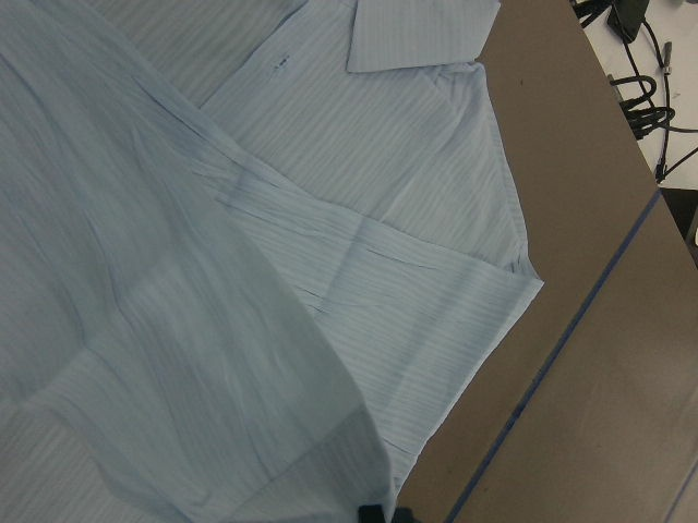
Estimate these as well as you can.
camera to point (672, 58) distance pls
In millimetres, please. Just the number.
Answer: 666
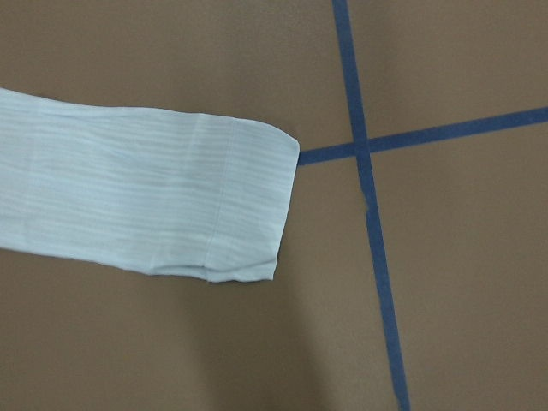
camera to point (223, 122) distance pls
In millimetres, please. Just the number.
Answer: 288
